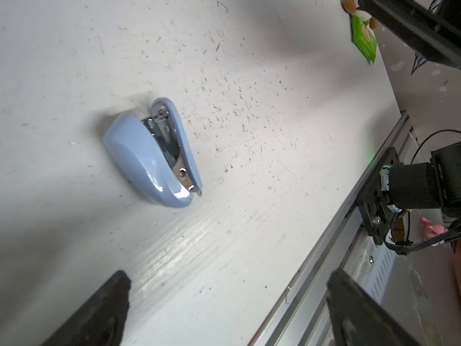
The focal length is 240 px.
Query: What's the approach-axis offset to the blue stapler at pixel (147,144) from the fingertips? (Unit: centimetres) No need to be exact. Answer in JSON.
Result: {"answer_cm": 5}
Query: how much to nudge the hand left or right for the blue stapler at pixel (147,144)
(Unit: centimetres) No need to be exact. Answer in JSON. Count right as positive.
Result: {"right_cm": -4}
